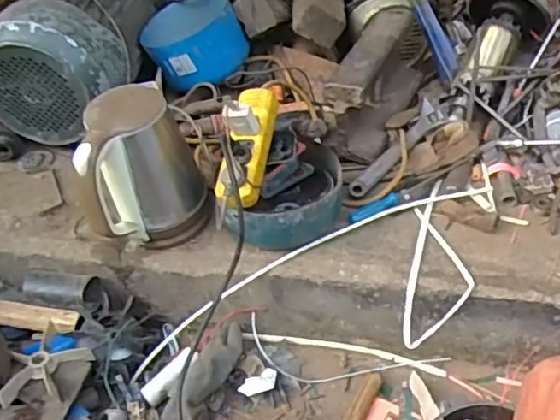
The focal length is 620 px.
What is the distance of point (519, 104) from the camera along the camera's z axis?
109.7 centimetres

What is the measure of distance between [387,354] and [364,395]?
3.51 inches

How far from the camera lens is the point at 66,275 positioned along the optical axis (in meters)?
1.032

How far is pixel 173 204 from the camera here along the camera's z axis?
97.4cm

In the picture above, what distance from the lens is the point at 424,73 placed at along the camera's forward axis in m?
1.245

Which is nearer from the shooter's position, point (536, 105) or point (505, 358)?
point (505, 358)

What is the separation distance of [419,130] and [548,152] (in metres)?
0.228

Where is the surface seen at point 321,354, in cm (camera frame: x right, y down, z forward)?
(6.9, 23.8, 101.2)

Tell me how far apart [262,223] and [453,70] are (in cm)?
53.2

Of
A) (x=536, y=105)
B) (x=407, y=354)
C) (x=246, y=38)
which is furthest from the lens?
(x=246, y=38)

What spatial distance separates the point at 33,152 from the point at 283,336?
601mm

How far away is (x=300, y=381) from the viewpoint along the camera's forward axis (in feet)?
3.175

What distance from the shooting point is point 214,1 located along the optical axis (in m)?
1.316

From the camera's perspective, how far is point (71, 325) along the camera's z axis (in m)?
0.993

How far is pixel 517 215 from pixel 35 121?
0.871 m

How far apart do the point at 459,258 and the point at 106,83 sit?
0.672m

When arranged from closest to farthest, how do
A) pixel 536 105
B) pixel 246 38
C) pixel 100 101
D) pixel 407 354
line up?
pixel 100 101 < pixel 407 354 < pixel 536 105 < pixel 246 38

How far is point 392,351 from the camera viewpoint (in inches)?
38.39

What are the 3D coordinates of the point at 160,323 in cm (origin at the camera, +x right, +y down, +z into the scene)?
(-20.3, 19.4, 107.0)

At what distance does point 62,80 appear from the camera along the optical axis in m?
1.092

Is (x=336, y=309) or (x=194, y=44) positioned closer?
(x=336, y=309)

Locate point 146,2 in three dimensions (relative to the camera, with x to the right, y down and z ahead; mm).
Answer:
(-286, -448, 1362)

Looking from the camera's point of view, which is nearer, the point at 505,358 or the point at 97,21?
the point at 505,358
